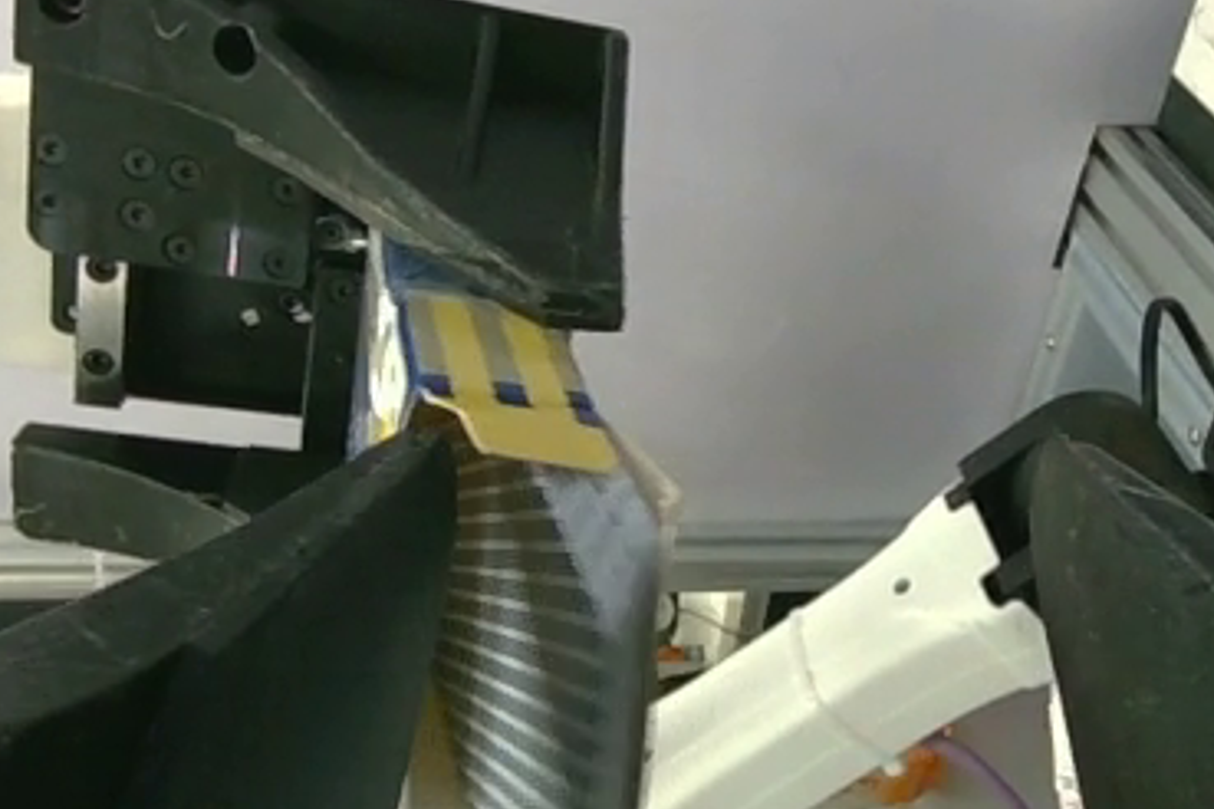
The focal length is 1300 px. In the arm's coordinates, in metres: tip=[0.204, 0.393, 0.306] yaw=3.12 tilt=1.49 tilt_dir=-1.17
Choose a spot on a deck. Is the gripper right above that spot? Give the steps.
Deck: pixel (531, 764)
Spot straight below the gripper: (743, 460)
Gap right in the picture ~ 0.003 m
Gap up in the picture ~ -0.033 m
Picture right, in the arm's axes = (cos(yaw), sin(yaw)) = (cos(3.12), sin(3.12)) = (-1.000, 0.022)
Picture up, in the arm's axes = (-sin(yaw), cos(yaw)) = (-0.022, -1.000)
Move = gap right * picture right + gap up * picture up = 0.003 * (-1.000, 0.022) + (-0.033) * (-0.022, -1.000) = (-0.002, 0.033) m
New position = tip + move = (0.204, 0.393) + (-0.002, 0.033) = (0.202, 0.426) m
Length of the move = sqrt((-0.002)**2 + 0.033**2) = 0.033 m
Lined up (within 0.02 m)? 0.033 >= 0.02, so no
